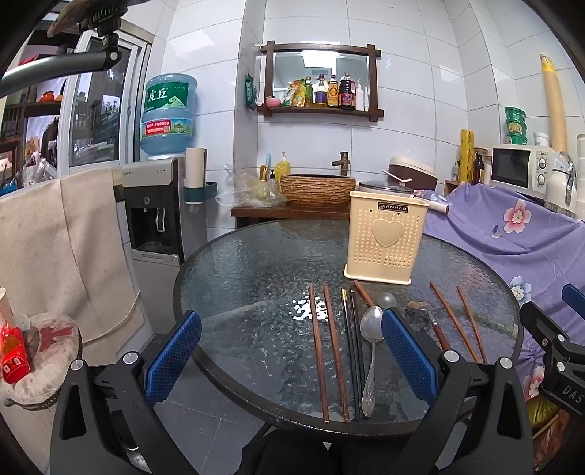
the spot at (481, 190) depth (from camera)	85.5 centimeters
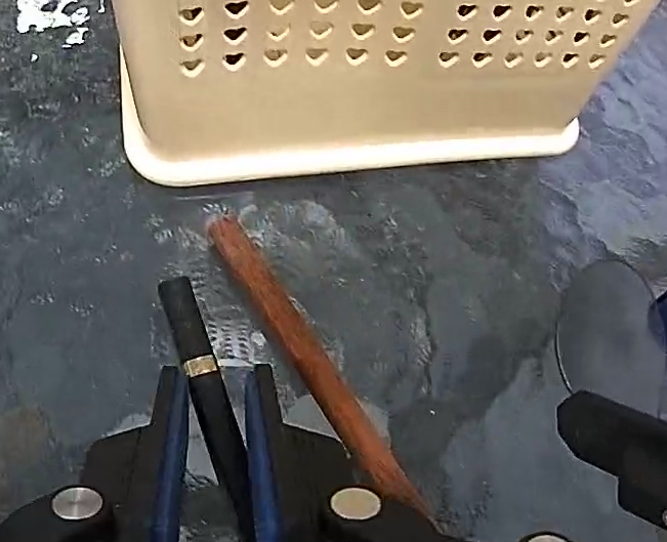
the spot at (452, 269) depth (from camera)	15.8 centimeters
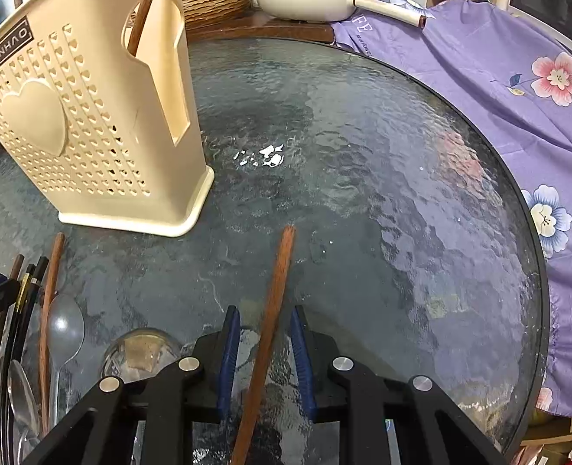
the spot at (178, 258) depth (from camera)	15.1 centimeters
